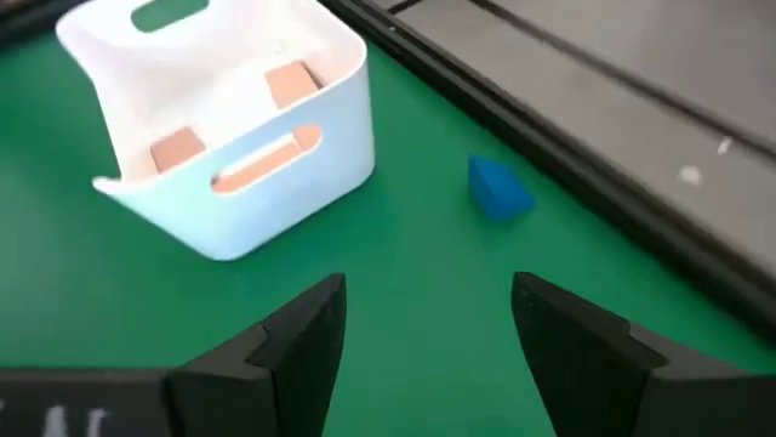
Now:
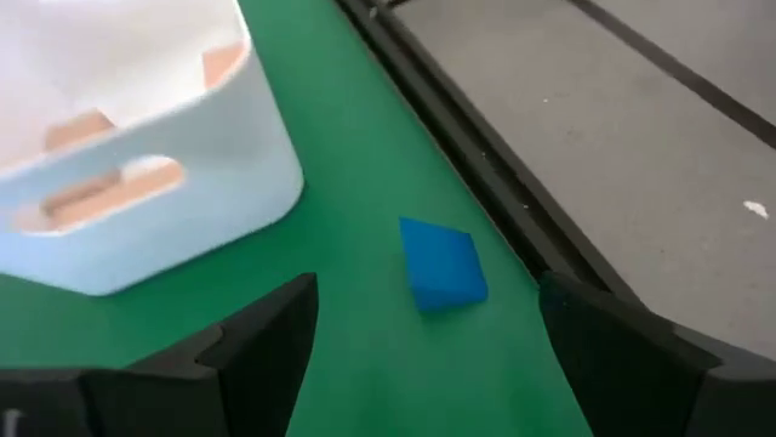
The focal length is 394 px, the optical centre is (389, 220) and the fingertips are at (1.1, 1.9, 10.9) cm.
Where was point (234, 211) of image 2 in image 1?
[337, 175]
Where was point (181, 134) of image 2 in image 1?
[327, 108]
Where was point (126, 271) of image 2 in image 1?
[251, 234]
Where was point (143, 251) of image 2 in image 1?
[271, 214]
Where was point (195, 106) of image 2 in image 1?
[341, 86]
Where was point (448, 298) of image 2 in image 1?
[508, 208]
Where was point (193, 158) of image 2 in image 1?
[330, 127]
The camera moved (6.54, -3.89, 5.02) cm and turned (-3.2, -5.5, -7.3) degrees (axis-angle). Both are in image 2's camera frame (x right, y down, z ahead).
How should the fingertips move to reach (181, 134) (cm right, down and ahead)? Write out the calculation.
Match in image 1: (327, 108)
Lens distortion: small
With the camera's turn undone = (327, 108) rotated by (3.2, 5.5, 7.3) degrees = (381, 80)
Parallax in x = 381 − 181 = 200 px
Pixels from centre = 381 − 389 = -8 px
Depth = (focal length × move right − pixels from centre × move ahead) ÷ parallax = (394 × 6.54 − (-8) × 5.02) ÷ 200 = (2576.76 − (-40.16)) ÷ 200 = 2616.92 ÷ 200 = 13.1 cm
Right of the camera = (x − centre x) × depth ÷ focal length = (181 − 389) × 13.1 ÷ 394 = -6.9 cm
Down from the camera = (y − centre y) × depth ÷ focal length = (134 − 220) × 13.1 ÷ 394 = -2.9 cm
Offset = (right, down, depth) − fingertips = (-6.9, -2.9, 13.1) − (1.1, 1.9, 10.9) = (-8.0, -4.8, 2.2) cm
If I closed now, would that point be between the fingertips? no
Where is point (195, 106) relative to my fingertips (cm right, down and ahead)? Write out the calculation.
Match in image 1: (341, 86)
Lens distortion: small
With the camera's turn undone = (341, 86) rotated by (3.2, 5.5, 7.3) degrees = (397, 59)
Parallax in x = 397 − 195 = 202 px
Pixels from centre = 397 − 389 = 8 px
Depth = (focal length × move right − pixels from centre × move ahead) ÷ parallax = (394 × 6.54 − 8 × 5.02) ÷ 202 = (2576.76 − 40.16) ÷ 202 = 2536.6 ÷ 202 = 12.6 cm
Right of the camera = (x − centre x) × depth ÷ focal length = (195 − 389) × 12.6 ÷ 394 = -6.2 cm
Down from the camera = (y − centre y) × depth ÷ focal length = (106 − 220) × 12.6 ÷ 394 = -3.6 cm
Offset = (right, down, depth) − fingertips = (-6.2, -3.6, 12.6) − (1.1, 1.9, 10.9) = (-7.3, -5.5, 1.7) cm
If I closed now, would that point be between the fingertips? no
